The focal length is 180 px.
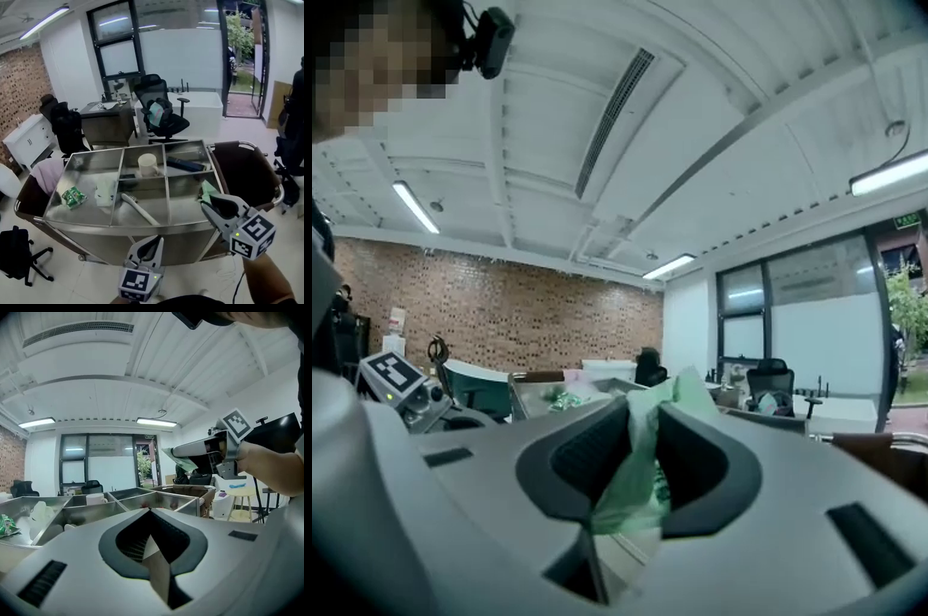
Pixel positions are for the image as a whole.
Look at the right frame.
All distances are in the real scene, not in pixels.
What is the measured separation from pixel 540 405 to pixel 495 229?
3.453 m

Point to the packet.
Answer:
[636, 481]

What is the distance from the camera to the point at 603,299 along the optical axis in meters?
3.806

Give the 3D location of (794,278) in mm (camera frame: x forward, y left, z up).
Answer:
(1912, -2487, 431)

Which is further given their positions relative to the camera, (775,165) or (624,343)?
(624,343)

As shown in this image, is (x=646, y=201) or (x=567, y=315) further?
(x=567, y=315)

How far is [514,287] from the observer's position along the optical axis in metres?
3.234

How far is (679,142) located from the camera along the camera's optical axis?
96.2cm

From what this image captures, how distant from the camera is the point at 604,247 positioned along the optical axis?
3.341 metres

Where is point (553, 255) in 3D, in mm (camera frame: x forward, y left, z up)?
(3593, 1371, 1057)

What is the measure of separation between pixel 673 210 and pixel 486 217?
9.483 ft

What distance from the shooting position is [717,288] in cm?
312.8

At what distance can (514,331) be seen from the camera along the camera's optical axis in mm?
3159

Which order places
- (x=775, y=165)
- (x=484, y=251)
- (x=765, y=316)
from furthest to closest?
(x=484, y=251)
(x=765, y=316)
(x=775, y=165)

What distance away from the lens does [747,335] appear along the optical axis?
8.282ft

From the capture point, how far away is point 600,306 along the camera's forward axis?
12.340ft

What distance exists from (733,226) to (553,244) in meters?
3.168

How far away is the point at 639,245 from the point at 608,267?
0.834 m
